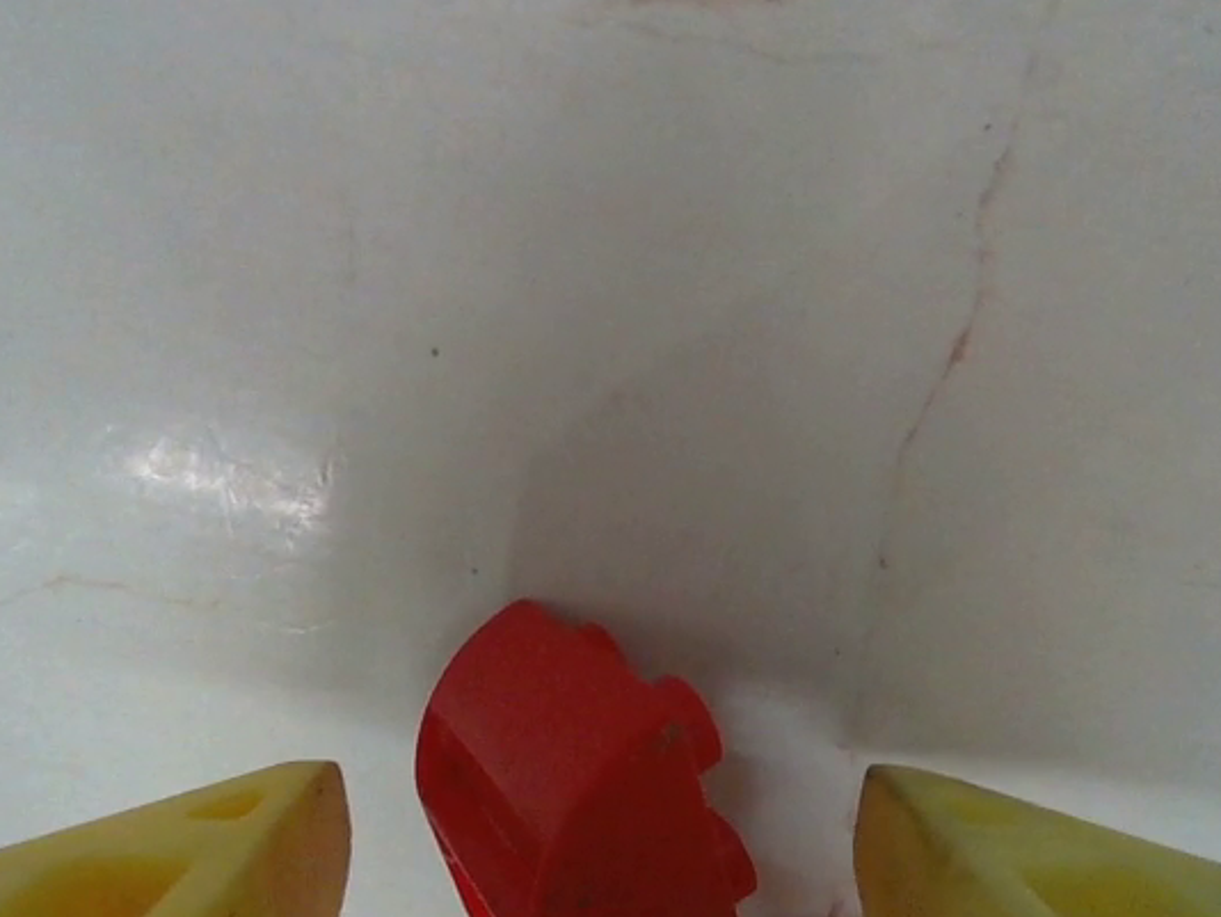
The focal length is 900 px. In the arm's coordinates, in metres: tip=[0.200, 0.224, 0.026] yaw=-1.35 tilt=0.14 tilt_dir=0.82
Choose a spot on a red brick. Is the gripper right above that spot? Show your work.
Red brick: pixel (586, 831)
Where the gripper would land: (605, 808)
Gap right in the picture ≈ 0.000 m
Gap up in the picture ≈ 0.013 m (measured parallel to the ground, though from here the point appears below the landing spot)
Picture right, in the arm's axes = (cos(yaw), sin(yaw)) = (cos(-1.35), sin(-1.35)) = (0.219, -0.976)
Picture up, in the arm's axes = (-sin(yaw), cos(yaw)) = (0.976, 0.219)
Move = gap right * picture right + gap up * picture up = 0.000 * (0.219, -0.976) + 0.013 * (0.976, 0.219) = (0.013, 0.003) m
New position = tip + move = (0.200, 0.224) + (0.013, 0.003) = (0.213, 0.227) m
Distance to move = sqrt(0.013^2 + 0.003^2) = 0.013 m
Lined up (within 0.02 m)? 0.013 < 0.02, so yes
